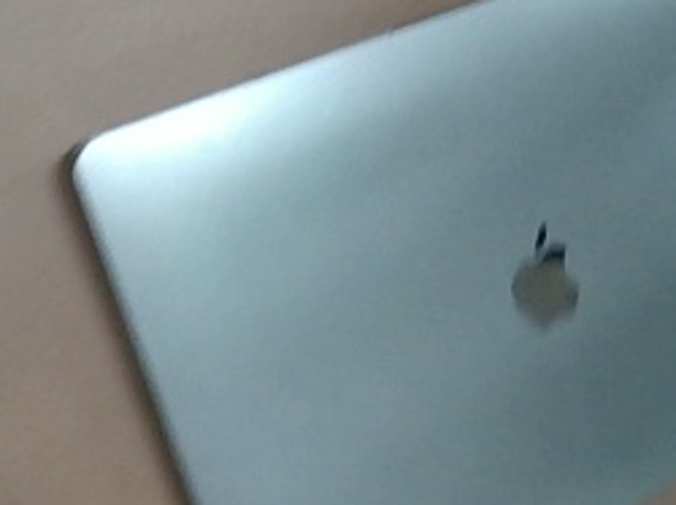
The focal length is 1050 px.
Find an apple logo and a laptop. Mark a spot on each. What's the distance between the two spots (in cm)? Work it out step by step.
Apple logo: pixel (547, 293), depth: about 40.8 cm
Laptop: pixel (463, 274), depth: about 39.0 cm
Offset in the image plane: about 3.7 cm
Depth offset = 40.8 - 39.0 = 1.8 cm
Straight-line distance = sqrt(offset in the image plane^2 + depth offset^2) = sqrt(3.7^2 + 1.8^2) = 4.1 cm
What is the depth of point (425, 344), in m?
0.384
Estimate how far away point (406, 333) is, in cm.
38.0
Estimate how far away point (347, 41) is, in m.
0.368
